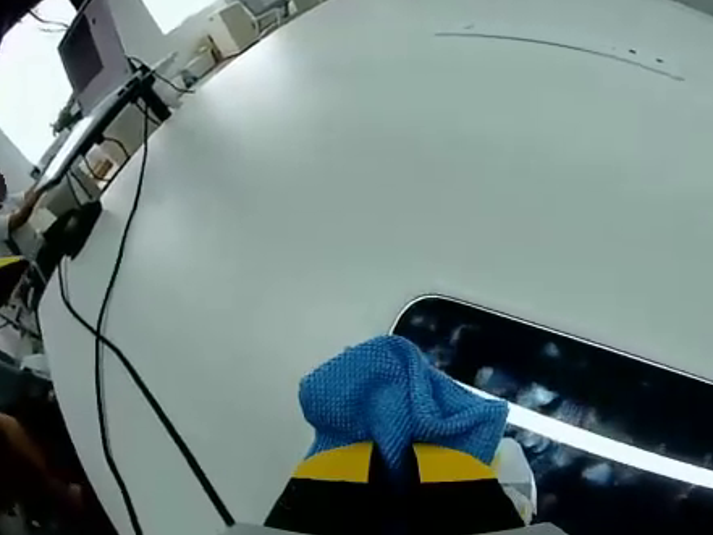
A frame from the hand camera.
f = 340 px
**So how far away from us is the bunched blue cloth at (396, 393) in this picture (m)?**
I'd estimate 0.109 m.

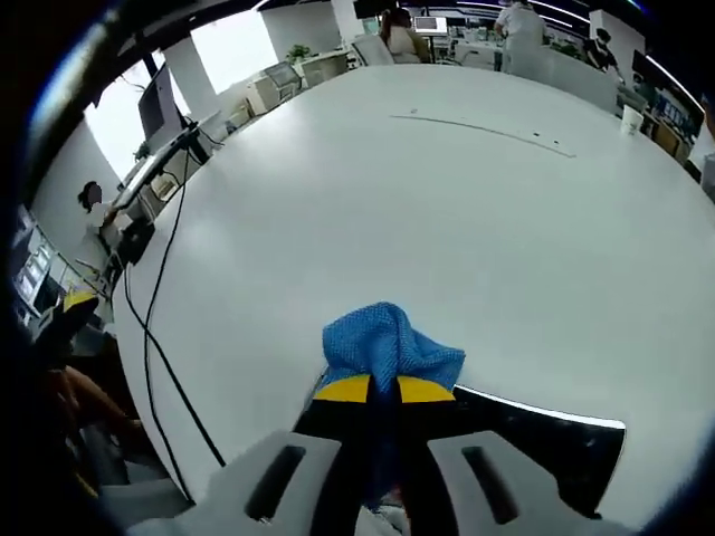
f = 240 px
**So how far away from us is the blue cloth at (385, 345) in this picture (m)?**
I'd estimate 0.111 m.

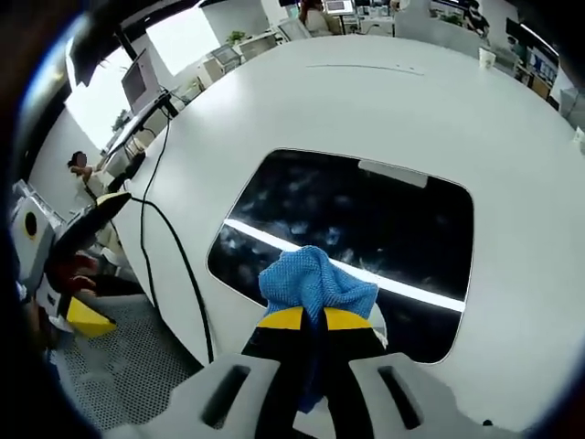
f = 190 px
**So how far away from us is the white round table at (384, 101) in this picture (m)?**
I'd estimate 0.233 m.

